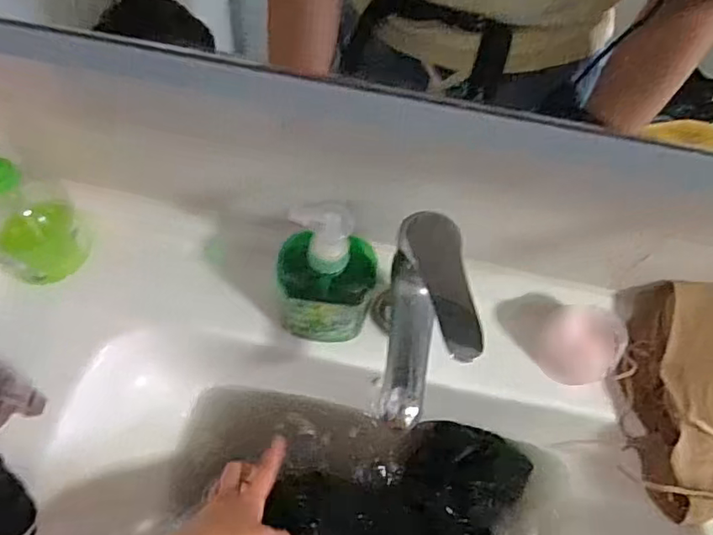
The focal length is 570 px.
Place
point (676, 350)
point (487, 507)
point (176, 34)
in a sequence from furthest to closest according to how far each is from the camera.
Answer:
1. point (176, 34)
2. point (487, 507)
3. point (676, 350)

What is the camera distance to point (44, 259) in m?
0.512

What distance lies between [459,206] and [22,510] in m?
0.456

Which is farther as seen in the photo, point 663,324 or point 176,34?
point 176,34

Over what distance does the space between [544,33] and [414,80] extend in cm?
13.6

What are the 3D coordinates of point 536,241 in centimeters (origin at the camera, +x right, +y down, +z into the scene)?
(16.6, -2.4, 53.7)

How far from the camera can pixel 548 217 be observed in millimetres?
526

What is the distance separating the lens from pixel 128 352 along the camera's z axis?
54.9cm

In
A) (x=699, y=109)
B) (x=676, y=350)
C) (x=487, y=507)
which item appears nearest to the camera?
(x=676, y=350)

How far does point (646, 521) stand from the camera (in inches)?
20.53

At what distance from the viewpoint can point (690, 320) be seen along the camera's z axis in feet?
1.653

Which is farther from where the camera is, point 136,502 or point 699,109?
point 699,109

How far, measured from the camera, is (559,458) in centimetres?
58.6

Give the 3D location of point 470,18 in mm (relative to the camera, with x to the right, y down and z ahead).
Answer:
(113, -249, 578)

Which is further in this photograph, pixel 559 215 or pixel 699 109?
pixel 699 109

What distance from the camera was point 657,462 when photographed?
52.9cm

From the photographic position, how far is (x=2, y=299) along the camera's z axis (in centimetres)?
52.0

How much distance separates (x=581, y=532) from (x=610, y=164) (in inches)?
13.51

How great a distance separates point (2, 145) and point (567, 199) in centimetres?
50.7

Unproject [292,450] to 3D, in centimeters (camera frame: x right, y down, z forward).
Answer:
(-6.7, 18.8, 58.2)

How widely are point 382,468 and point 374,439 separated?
3.1 cm

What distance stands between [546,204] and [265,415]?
35.0cm

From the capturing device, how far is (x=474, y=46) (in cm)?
58.9
